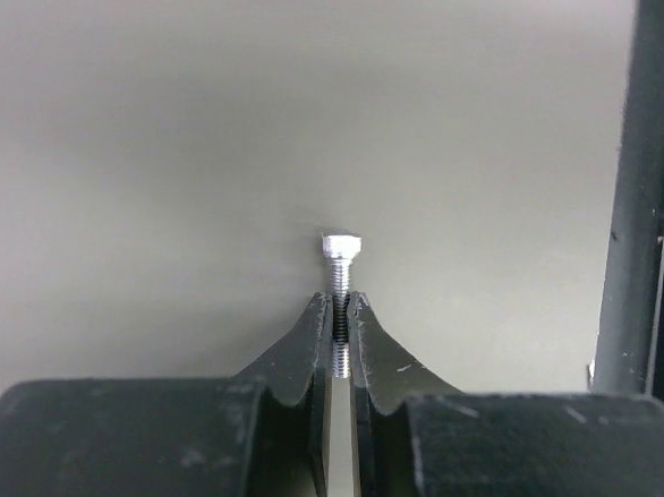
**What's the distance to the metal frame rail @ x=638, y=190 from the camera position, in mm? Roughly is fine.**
It's about 177 mm away.

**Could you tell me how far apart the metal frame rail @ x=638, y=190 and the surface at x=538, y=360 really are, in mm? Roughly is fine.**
I get 82 mm.

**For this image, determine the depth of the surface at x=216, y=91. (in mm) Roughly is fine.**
151 mm, roughly.

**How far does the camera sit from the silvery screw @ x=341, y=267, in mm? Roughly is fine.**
About 148 mm.

